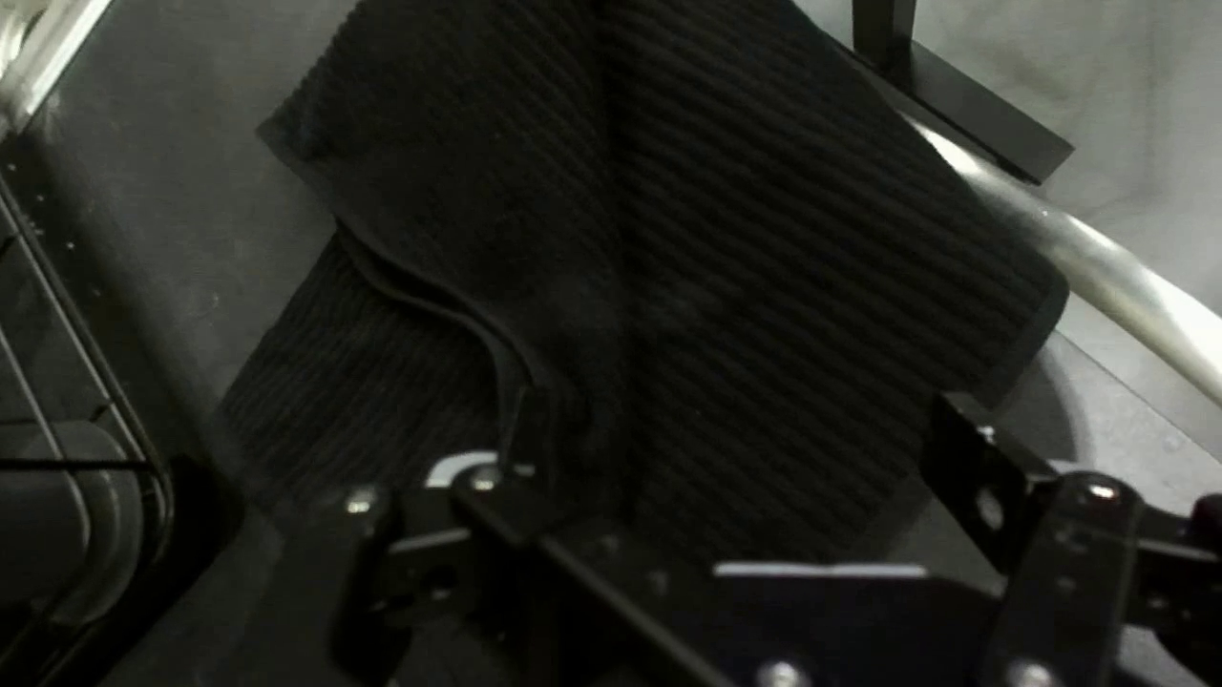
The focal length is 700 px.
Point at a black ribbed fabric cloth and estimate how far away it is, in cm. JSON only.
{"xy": [663, 237], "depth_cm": 26.3}
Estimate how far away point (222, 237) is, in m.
0.351
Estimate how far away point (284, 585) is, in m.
0.089
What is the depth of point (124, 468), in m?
0.279
